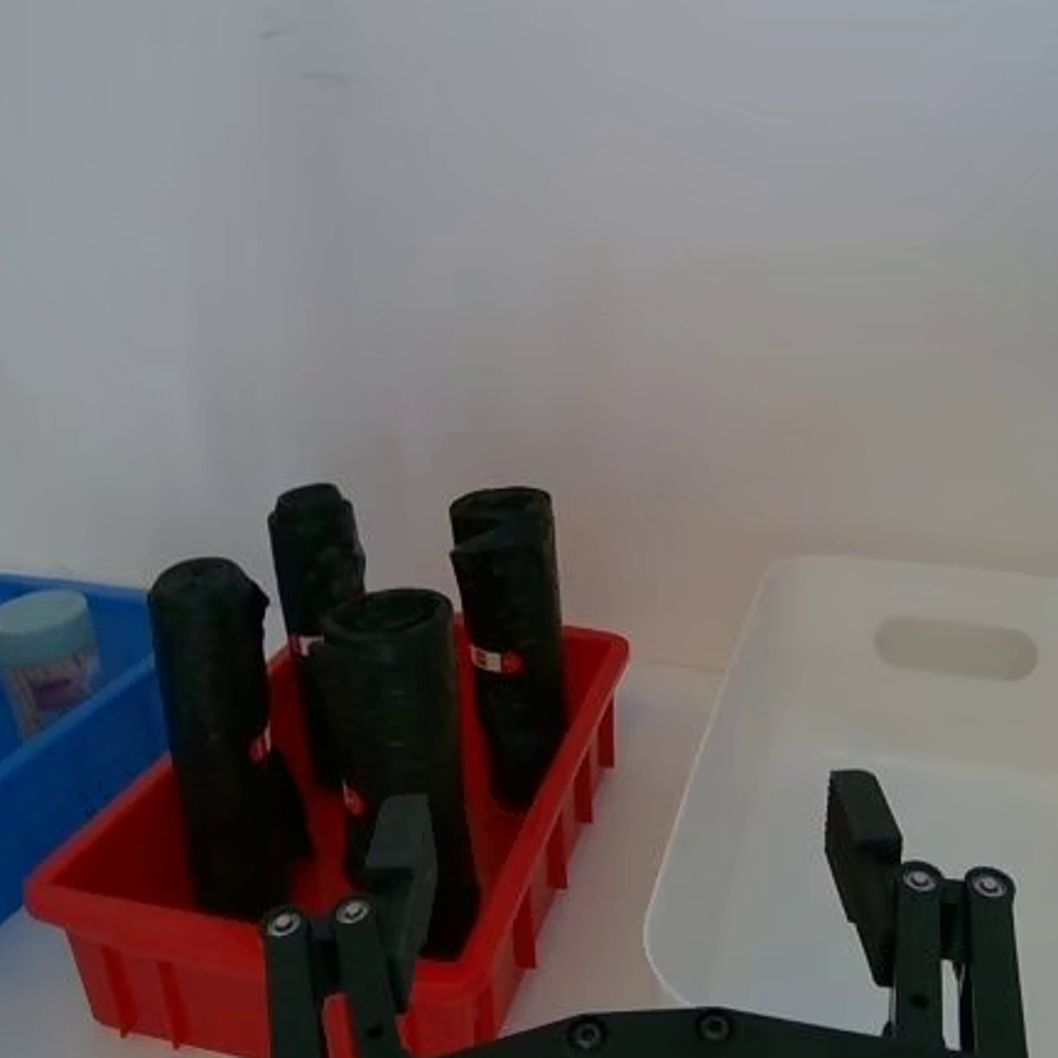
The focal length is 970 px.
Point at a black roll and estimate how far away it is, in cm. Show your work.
Pixel: (504, 529)
Edges: (472, 652), (560, 644)
Size in pixels = sqrt((560 - 472)**2 + (652 - 644)**2) = 88 px
Real size ~ 4.2 cm
Distance from the camera = focal length * real size / size in pixels = 970 * 4.2 / 88 = 46.3 cm
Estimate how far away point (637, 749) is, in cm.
54.0
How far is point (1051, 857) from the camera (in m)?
0.45
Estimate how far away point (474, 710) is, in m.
0.48
